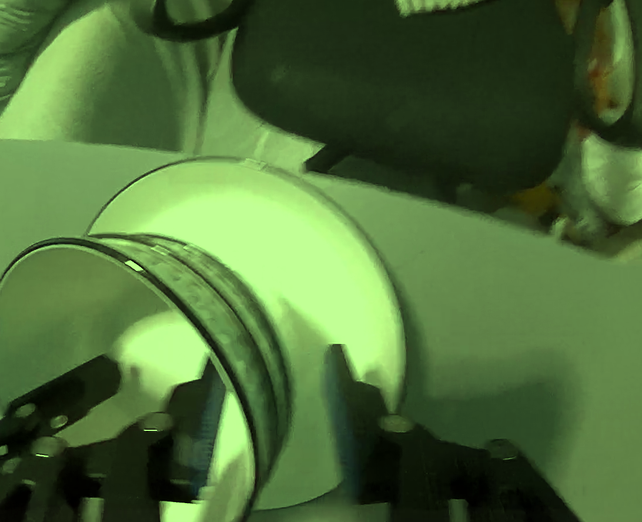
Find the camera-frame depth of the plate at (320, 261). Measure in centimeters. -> about 14 centimetres
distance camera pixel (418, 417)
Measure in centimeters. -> about 17 centimetres
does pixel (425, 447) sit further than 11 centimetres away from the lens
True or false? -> false
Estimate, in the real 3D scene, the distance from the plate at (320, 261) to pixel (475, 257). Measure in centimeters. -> about 8 centimetres
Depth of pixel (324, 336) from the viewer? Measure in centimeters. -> about 14 centimetres
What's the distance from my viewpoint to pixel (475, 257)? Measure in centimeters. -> about 17 centimetres
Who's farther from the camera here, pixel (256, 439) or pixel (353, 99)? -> pixel (353, 99)
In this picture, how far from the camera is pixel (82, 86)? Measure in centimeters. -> about 55 centimetres
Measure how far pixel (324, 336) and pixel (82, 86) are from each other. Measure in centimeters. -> about 73 centimetres
